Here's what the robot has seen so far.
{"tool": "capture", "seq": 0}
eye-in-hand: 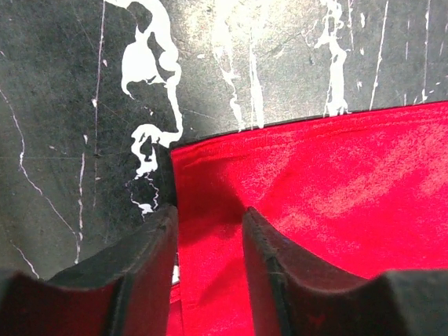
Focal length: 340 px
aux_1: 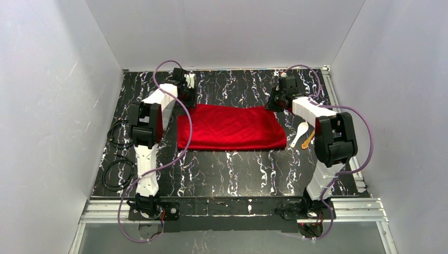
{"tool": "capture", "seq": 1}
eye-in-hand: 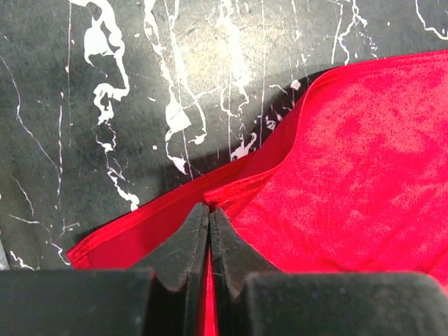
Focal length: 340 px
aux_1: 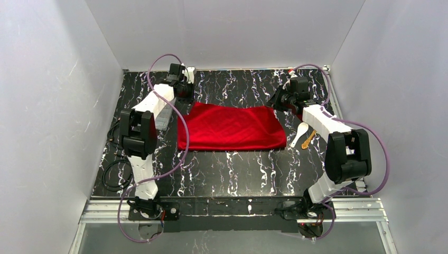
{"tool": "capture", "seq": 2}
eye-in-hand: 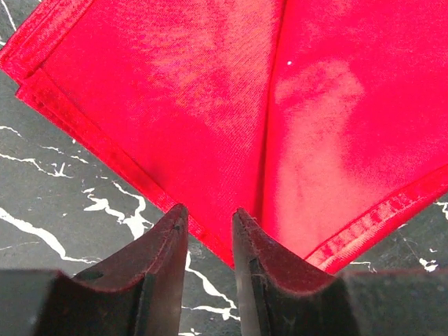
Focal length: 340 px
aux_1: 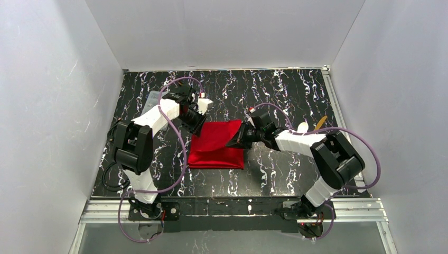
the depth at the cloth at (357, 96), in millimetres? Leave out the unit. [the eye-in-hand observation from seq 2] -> 189
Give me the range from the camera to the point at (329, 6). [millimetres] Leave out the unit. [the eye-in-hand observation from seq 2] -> 160
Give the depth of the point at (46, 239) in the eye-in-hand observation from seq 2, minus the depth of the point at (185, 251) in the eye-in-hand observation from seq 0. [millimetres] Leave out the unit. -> 33
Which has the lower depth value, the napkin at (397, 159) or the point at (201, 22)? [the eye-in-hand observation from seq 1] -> point at (201, 22)
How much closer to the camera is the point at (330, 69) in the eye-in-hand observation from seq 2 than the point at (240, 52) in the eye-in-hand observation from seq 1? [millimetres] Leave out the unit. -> 31
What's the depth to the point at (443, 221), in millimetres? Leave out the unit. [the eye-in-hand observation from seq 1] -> 276
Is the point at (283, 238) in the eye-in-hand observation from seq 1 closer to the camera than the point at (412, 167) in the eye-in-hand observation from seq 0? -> no
